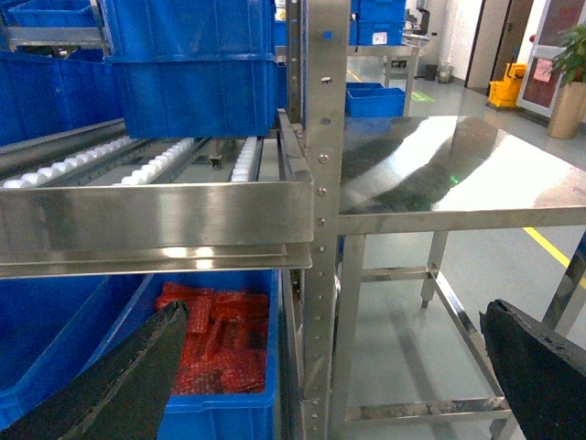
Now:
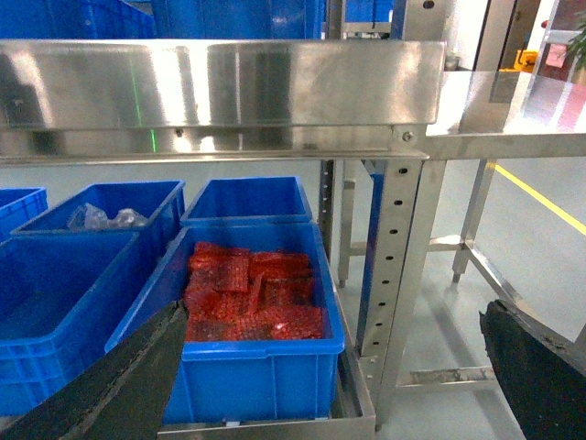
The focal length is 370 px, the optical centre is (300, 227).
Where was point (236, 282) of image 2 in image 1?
[197, 325]
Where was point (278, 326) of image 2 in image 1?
[227, 372]
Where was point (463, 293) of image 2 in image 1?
[430, 319]
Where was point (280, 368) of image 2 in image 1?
[218, 420]
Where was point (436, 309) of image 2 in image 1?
[402, 335]
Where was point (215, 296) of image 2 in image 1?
hidden
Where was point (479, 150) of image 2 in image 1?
[394, 226]
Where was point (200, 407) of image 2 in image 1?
out of view
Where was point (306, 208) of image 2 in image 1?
hidden
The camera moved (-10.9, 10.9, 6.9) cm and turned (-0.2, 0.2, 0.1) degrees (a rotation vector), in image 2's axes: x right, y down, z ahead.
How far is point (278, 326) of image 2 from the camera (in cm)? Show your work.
Match in image 1: (227, 372)
Lens distortion: small
Without the rotation = (227, 372) rotated by (0.2, -0.2, -0.1) degrees = (226, 371)
Disparity in x = 226 − 278 = -52 px
Pixels from centre = 226 − 300 = -74 px
Depth = (focal length × move right − pixels from centre × move ahead) ÷ disparity = (370 × (-10.9) − (-74) × 6.9) ÷ (-52) = (-4033 − (-510.6)) ÷ (-52) = -3522.4 ÷ (-52) = 67.7 cm
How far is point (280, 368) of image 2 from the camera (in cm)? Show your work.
Match in image 1: (218, 420)
Lens distortion: small
Without the rotation = (218, 420) rotated by (0.2, -0.2, -0.1) degrees = (217, 419)
Disparity in x = 217 − 280 = -63 px
Pixels from centre = 217 − 300 = -83 px
Depth = (focal length × move right − pixels from centre × move ahead) ÷ disparity = (370 × (-10.9) − (-83) × 6.9) ÷ (-63) = (-4033 − (-572.7)) ÷ (-63) = -3460.3 ÷ (-63) = 54.9 cm
